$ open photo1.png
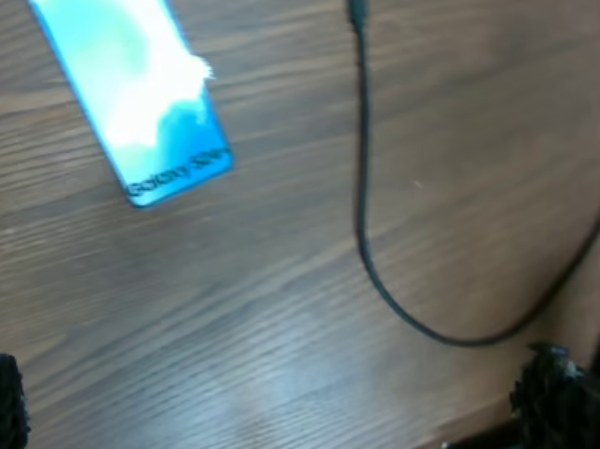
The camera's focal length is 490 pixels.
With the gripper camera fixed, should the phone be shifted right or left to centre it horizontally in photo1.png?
right
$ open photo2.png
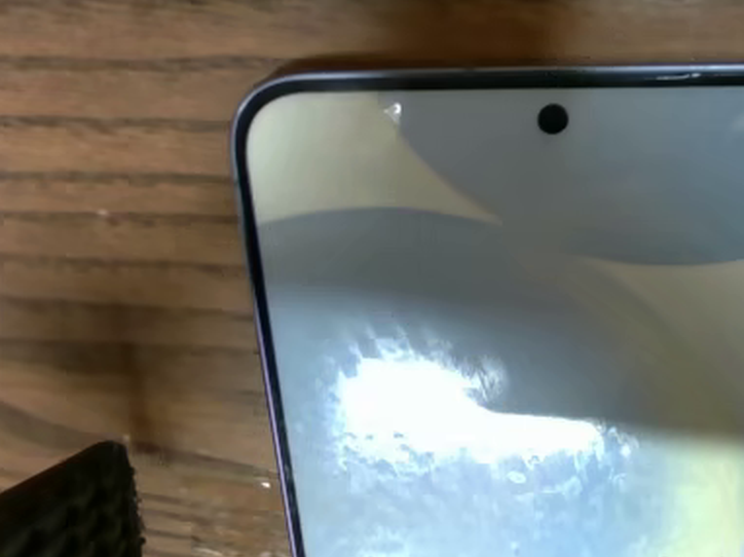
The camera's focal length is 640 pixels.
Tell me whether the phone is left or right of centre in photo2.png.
right
